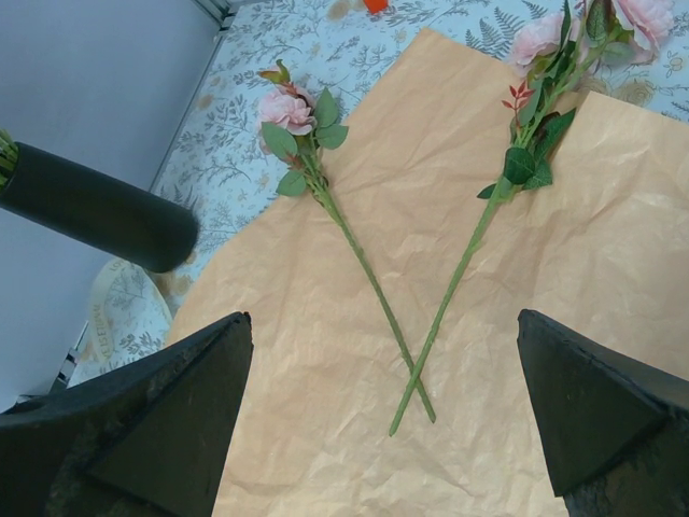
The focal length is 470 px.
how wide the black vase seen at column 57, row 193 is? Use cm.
8.1 cm.
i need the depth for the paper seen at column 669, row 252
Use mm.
328 mm.
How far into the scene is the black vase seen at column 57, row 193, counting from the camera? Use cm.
49.1 cm.
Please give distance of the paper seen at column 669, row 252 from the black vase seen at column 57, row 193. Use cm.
57.9 cm.
